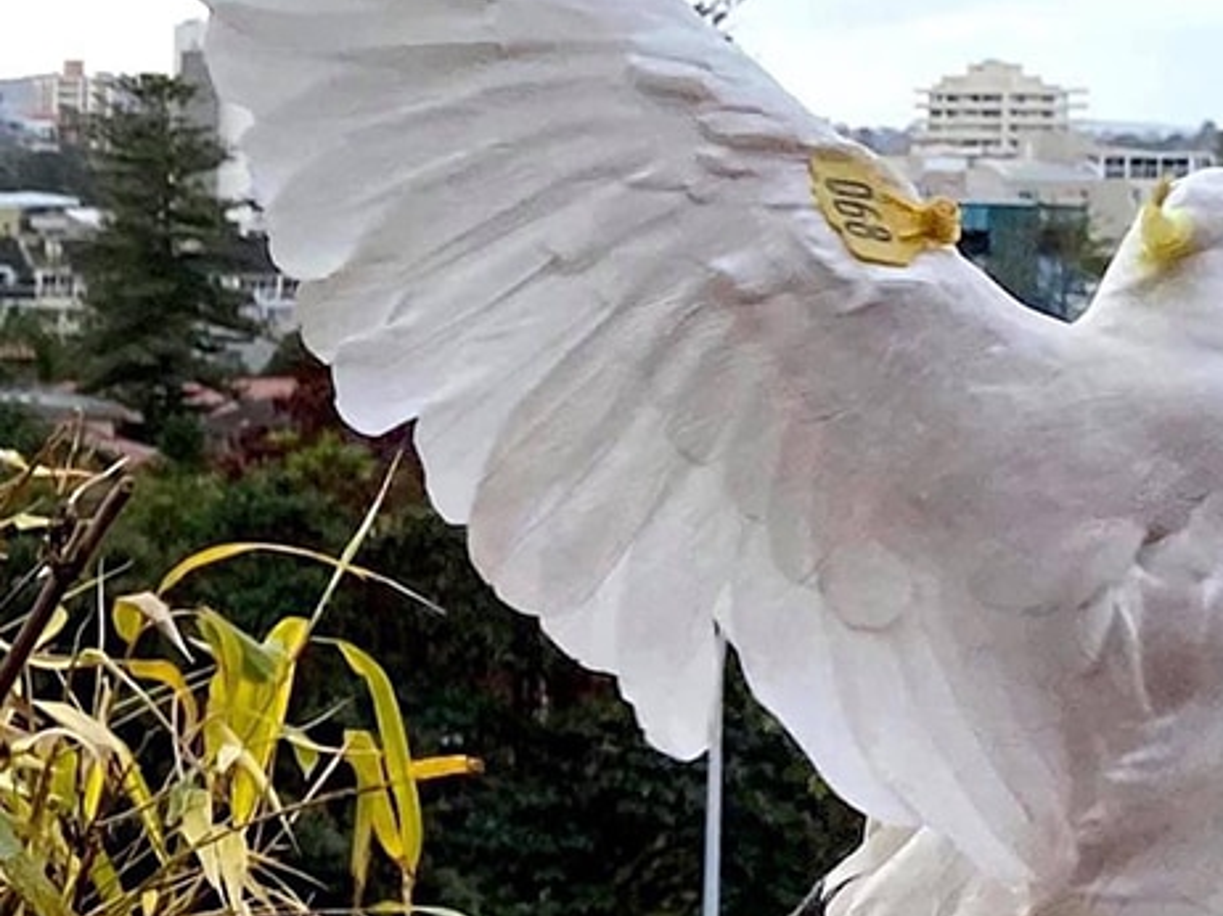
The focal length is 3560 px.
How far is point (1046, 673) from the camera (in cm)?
152.5
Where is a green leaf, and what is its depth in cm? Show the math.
Location: (393, 753)
Edges: (361, 649), (416, 869)
Size in the image = sqrt((416 - 361)^2 + (869 - 649)^2) = 227 px
True size ≈ 11.7 cm
Distance = focal length * true size / size in the image = 3560 * 11.7 / 227 = 183.5 cm
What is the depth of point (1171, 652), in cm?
152.6
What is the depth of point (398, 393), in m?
1.525
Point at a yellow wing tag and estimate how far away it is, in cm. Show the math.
Location: (877, 210)
Edges: (811, 170), (954, 244)
Size in the image = sqrt((954 - 811)^2 + (244 - 170)^2) = 161 px
True size ≈ 6.9 cm
Distance = focal length * true size / size in the image = 3560 * 6.9 / 161 = 152.6 cm
